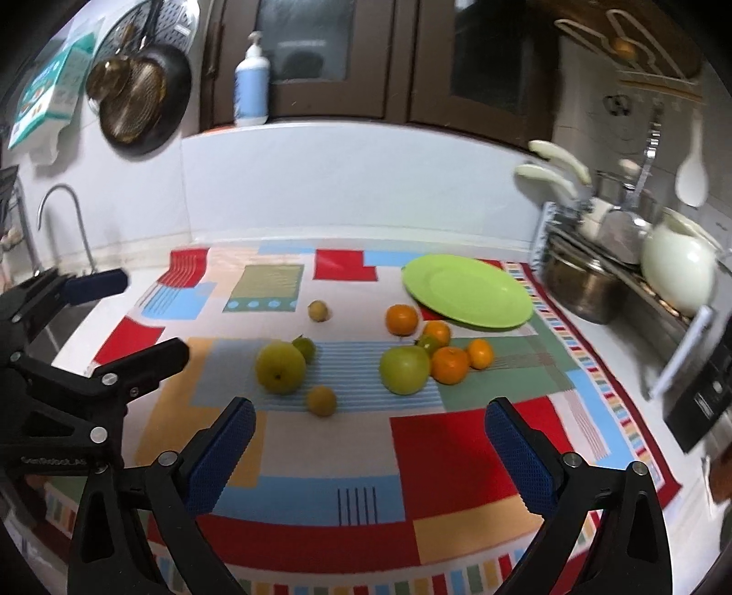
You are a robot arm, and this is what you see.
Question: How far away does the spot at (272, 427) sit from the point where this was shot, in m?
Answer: Estimated at 0.227 m.

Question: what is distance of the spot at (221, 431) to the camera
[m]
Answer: Roughly 0.081 m.

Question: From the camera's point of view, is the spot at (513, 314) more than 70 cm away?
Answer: No.

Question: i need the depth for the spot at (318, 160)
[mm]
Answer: Around 419 mm.

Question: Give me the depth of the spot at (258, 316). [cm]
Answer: The spot at (258, 316) sits about 35.7 cm away.

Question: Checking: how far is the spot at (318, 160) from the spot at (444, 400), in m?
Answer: Approximately 0.411 m.

